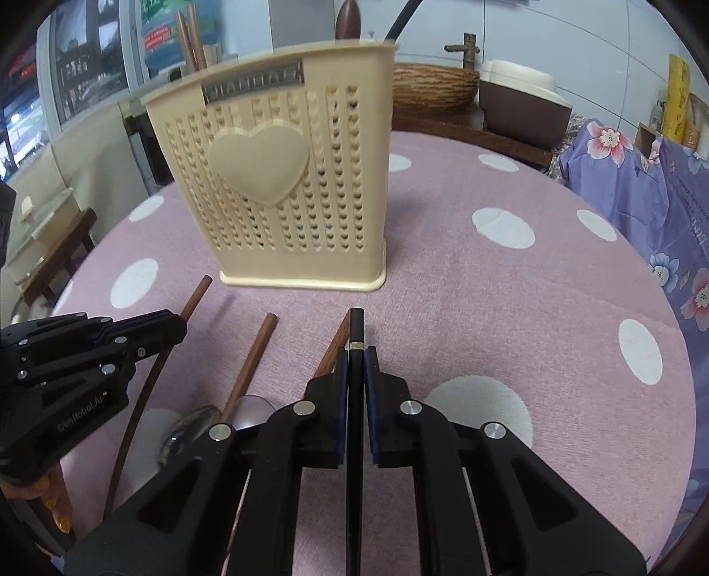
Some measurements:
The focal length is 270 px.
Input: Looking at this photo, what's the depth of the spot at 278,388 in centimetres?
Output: 14.6 cm
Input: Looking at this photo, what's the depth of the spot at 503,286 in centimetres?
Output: 19.1 cm
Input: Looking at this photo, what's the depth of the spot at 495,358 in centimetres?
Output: 15.1 cm
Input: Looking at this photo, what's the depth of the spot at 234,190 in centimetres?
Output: 14.0 cm
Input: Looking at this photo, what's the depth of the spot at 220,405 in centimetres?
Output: 13.8 cm
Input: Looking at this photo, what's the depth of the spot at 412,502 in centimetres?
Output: 10.0 cm
